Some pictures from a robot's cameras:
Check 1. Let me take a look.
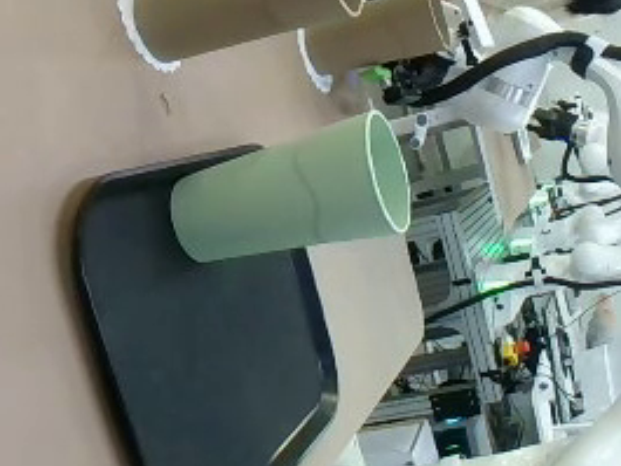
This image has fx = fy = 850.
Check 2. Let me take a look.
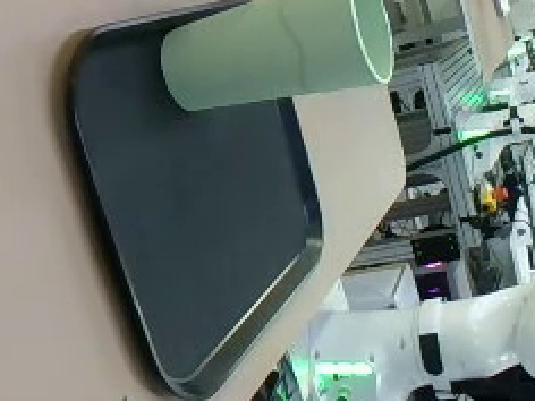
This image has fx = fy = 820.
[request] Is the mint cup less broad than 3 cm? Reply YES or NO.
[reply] NO
